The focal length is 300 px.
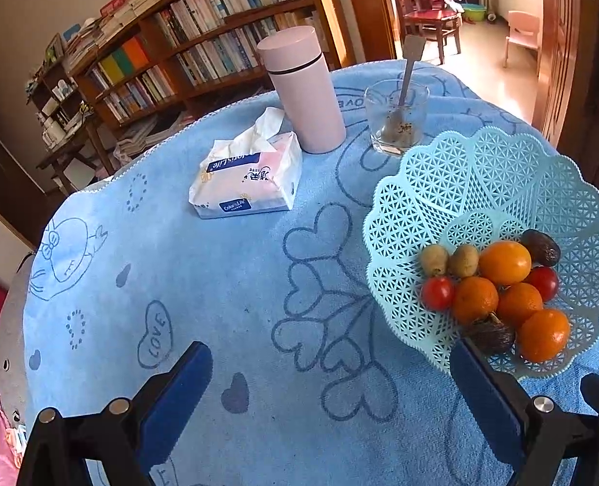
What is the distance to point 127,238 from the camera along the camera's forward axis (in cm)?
41.1

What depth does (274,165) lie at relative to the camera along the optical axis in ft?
1.011

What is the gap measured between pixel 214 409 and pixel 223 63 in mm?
1385

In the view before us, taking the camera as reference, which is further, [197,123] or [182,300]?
[197,123]

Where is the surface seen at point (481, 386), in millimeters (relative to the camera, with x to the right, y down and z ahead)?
(58, 46, 74)

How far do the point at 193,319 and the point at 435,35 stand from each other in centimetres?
270.3

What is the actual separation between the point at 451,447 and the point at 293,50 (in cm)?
37.2

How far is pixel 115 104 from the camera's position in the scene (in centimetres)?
151.9

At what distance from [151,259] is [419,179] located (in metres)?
0.337

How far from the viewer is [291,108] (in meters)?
0.321

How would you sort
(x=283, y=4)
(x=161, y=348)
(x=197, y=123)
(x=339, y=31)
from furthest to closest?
(x=339, y=31) > (x=283, y=4) > (x=197, y=123) > (x=161, y=348)

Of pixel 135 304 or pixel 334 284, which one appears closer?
pixel 334 284

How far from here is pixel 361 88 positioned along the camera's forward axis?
1.340 ft

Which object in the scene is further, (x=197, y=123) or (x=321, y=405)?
(x=197, y=123)

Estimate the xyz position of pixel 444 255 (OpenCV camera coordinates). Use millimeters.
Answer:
(116, 9, 219)

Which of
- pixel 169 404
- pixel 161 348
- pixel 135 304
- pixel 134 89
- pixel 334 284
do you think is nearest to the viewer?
pixel 169 404

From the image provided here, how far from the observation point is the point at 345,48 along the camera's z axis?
100.0cm

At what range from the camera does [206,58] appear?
115.7cm

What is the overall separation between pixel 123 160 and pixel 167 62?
82.8 cm

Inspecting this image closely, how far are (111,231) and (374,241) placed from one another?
1.455 ft

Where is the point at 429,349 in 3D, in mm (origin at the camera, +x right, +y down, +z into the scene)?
(86, 72, 178)

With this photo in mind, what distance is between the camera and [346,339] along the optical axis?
0.767 feet

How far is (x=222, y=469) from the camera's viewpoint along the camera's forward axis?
0.201 meters
